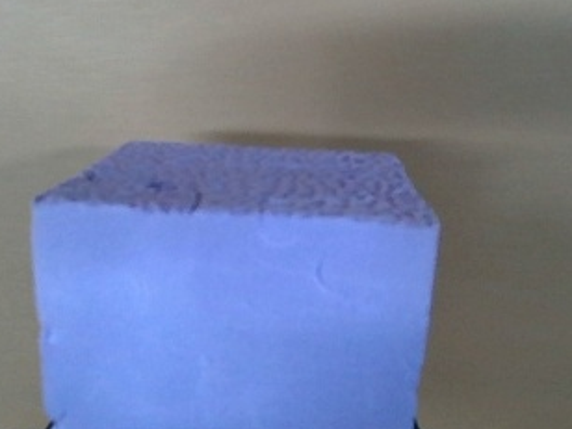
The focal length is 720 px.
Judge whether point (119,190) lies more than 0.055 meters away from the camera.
Yep
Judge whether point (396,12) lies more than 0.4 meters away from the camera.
Nope
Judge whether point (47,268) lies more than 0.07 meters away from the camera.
Yep
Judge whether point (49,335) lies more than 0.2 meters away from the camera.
Nope
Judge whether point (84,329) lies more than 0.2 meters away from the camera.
Nope
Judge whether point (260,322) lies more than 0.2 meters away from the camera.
Nope
